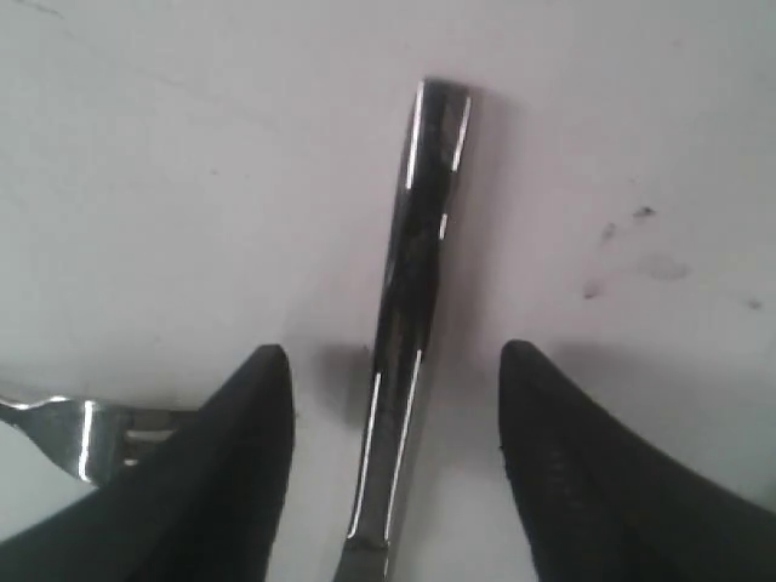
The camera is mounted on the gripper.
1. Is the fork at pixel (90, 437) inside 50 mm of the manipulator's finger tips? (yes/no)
No
